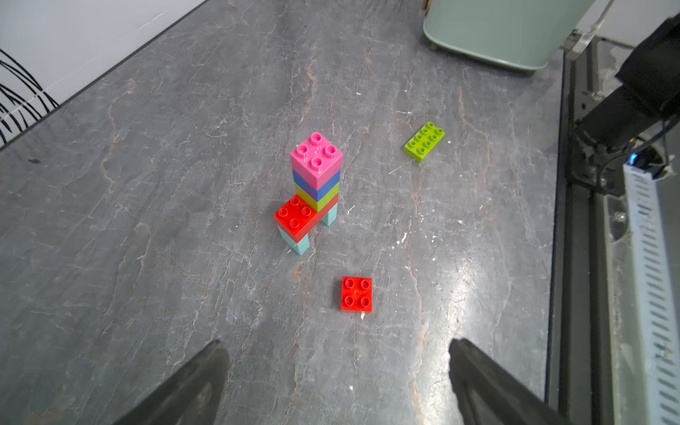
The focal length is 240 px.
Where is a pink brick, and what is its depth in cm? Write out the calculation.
Pixel: (315, 157)
Edges: (300, 175), (331, 144)
Size in the image = √((331 - 300)² + (175 - 144)²) = 44 px
Physical size ≈ 3.5 cm
Distance = focal length · physical size / size in the image = 240 · 3.5 / 44 = 19.1 cm
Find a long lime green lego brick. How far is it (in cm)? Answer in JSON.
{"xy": [426, 139], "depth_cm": 35.1}
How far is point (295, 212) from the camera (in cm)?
23.7
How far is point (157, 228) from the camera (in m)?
0.284
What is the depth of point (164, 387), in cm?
6.8
